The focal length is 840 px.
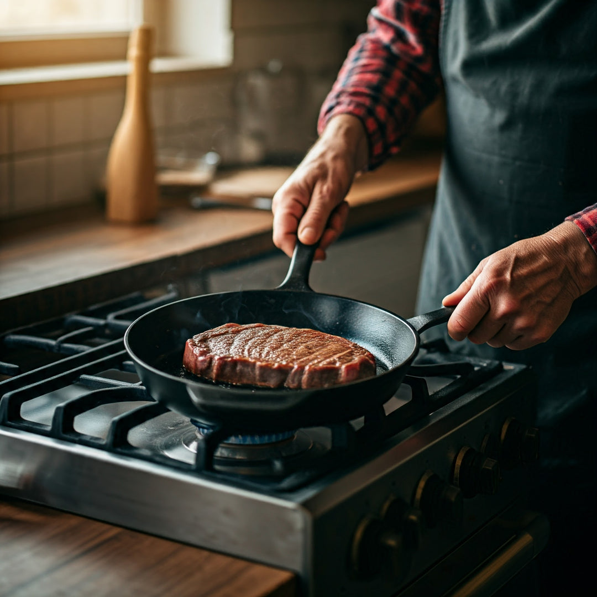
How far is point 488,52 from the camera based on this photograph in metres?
1.41

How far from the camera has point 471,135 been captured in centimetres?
148

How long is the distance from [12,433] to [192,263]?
841 mm

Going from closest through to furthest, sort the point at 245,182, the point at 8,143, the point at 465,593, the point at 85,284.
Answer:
the point at 465,593 < the point at 85,284 < the point at 8,143 < the point at 245,182

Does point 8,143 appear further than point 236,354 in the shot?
Yes

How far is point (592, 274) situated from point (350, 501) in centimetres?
49

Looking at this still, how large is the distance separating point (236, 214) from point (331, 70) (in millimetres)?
1206

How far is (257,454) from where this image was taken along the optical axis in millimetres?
880

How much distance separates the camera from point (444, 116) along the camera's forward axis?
3.11 meters

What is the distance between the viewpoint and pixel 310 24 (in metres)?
2.92

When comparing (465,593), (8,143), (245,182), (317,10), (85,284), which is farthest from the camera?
(317,10)

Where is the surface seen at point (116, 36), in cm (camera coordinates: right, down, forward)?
(-52, -75, 243)

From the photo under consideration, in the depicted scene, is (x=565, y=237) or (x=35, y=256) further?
(x=35, y=256)

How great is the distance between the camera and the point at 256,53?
8.87 feet

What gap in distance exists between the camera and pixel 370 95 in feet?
4.94

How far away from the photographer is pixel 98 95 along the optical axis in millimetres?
2158

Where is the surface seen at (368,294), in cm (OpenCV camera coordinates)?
(19, -1, 230)

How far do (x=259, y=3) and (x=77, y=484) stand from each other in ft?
7.00

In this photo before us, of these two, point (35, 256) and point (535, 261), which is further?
point (35, 256)

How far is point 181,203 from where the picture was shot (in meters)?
2.15

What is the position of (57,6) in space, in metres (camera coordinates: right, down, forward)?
(-0.66, -0.80, 2.31)

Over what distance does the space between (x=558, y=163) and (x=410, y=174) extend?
1.21 meters

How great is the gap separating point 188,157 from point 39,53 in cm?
47
